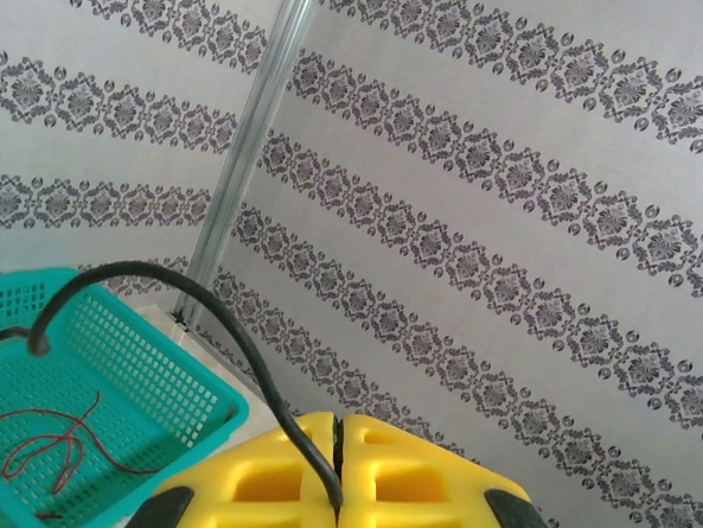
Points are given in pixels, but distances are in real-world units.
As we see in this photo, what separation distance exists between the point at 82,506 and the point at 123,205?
396 mm

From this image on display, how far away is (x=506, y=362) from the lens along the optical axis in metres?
0.628

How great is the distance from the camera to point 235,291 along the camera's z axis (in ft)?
2.769

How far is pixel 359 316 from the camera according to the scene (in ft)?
2.391

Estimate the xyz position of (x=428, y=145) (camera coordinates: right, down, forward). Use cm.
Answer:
(10.6, -16.3, 64.9)

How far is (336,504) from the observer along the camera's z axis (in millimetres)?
63

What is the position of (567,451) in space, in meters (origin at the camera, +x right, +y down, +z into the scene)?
(0.277, 0.240, 0.601)

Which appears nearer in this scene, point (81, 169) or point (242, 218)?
point (81, 169)

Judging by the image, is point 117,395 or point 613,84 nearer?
point 613,84

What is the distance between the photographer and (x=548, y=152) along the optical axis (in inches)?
22.84

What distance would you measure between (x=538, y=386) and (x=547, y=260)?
0.540 feet

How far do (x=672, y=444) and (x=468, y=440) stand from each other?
24.0 centimetres

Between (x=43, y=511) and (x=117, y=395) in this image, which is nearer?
(x=43, y=511)

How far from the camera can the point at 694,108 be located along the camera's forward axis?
1.669 feet

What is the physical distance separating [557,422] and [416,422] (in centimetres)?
19.6

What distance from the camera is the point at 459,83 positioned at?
62.2cm

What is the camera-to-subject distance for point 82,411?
0.560 meters

